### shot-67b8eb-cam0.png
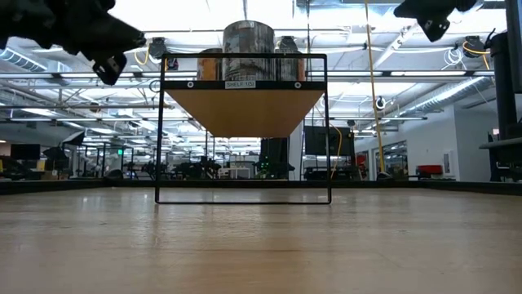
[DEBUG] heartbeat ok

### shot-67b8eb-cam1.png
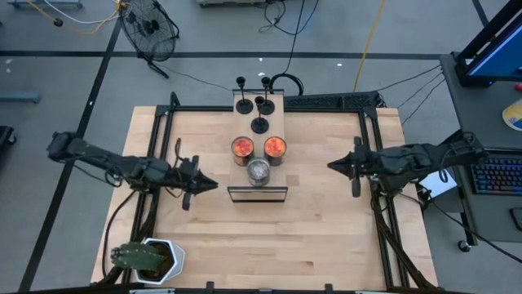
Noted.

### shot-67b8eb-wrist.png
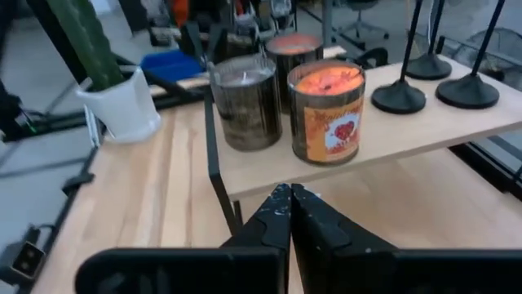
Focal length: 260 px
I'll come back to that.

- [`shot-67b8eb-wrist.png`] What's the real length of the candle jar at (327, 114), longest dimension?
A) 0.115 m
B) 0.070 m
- A
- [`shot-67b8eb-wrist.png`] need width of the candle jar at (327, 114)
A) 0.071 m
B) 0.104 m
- A
